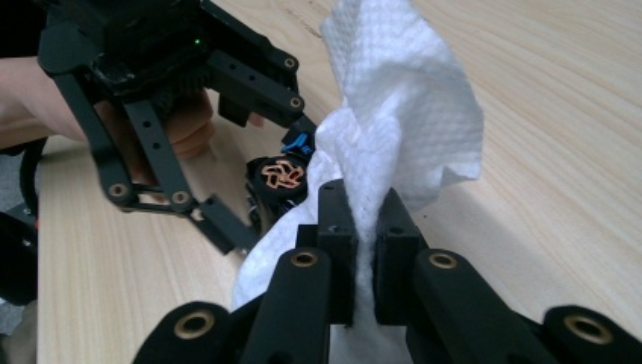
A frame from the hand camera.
(1) Which is closer to the camera if you compare the crumpled white wipe at x=402, y=114 and the surface at x=508, y=222?
1) the crumpled white wipe at x=402, y=114
2) the surface at x=508, y=222
Solution: 1
(2) For the log: distance between the crumpled white wipe at x=402, y=114 and the surface at x=111, y=46?
1) 121 mm
2) 175 mm
3) 252 mm
Solution: 1
(3) If I drew a straight line from the surface at x=344, y=257 to the surface at x=93, y=312, how long would it be?
1) 189 mm
2) 767 mm
3) 301 mm
4) 481 mm
Solution: 1
(4) Which is nearer to the camera, would you say: the surface at x=397, y=88 or the surface at x=111, y=46?
1) the surface at x=111, y=46
2) the surface at x=397, y=88
Solution: 2
(5) How much distance separates the camera from the surface at x=131, y=94?
1) 142 mm
2) 17 mm
3) 34 mm
4) 70 mm
Solution: 1
(6) What is the distance between the camera and the surface at x=344, y=257?
1) 46 mm
2) 117 mm
3) 74 mm
Solution: 3
(7) Could you work out the distance between the surface at x=508, y=222 and the surface at x=397, y=88?
1) 122 mm
2) 389 mm
3) 218 mm
Solution: 1
